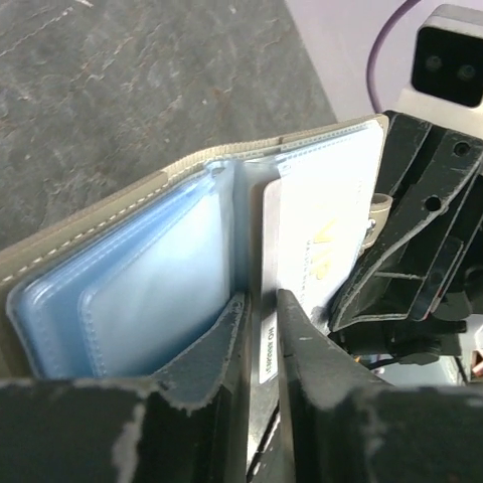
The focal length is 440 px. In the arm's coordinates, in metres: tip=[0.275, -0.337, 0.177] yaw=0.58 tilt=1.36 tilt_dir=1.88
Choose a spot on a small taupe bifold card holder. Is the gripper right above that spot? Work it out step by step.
Small taupe bifold card holder: at (92, 301)
Going straight down, the gripper lands at: (32, 337)
Gap right in the image ≈ -0.071 m, after correcting for the viewing angle (in raw pixels, the point is right of the landing spot)
Gap up in the image ≈ -0.016 m, after correcting for the viewing angle (in raw pixels, the point is above the landing spot)
Image right, in the arm's axes = (cos(yaw), sin(yaw)) = (cos(0.58), sin(0.58)) = (0.836, 0.548)
Image up, in the arm's axes = (-sin(yaw), cos(yaw)) = (-0.548, 0.836)
Move = gap right * image right + gap up * image up = -0.071 * (0.836, 0.548) + (-0.016) * (-0.548, 0.836) = (-0.051, -0.052) m
New position = tip + move = (0.275, -0.337) + (-0.051, -0.052) = (0.224, -0.389) m
Length of the move = sqrt((-0.051)^2 + (-0.052)^2) = 0.073 m
Lined up (within 0.02 m)? 0.073 >= 0.02, so no
